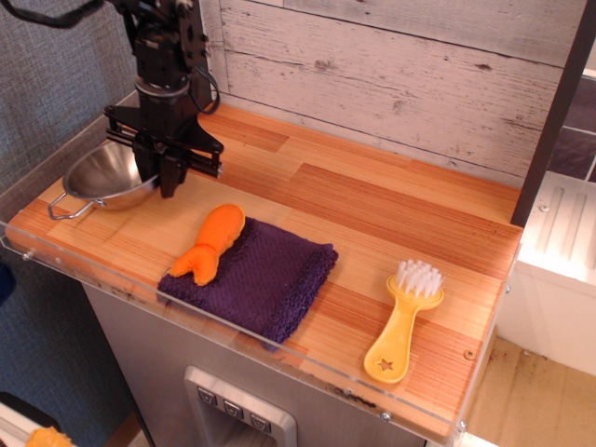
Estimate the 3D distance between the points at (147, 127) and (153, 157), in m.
0.04
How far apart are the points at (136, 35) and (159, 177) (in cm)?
13.7
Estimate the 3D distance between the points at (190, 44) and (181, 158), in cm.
9.8
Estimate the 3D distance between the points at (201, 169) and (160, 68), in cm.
9.1
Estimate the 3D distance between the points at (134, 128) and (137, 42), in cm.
7.8
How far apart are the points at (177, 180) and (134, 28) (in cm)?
12.5
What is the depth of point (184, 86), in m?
0.42
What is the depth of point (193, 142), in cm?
44.5
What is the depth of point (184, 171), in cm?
49.0
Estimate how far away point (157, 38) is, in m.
0.39
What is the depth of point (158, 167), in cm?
49.1
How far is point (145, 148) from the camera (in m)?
0.46
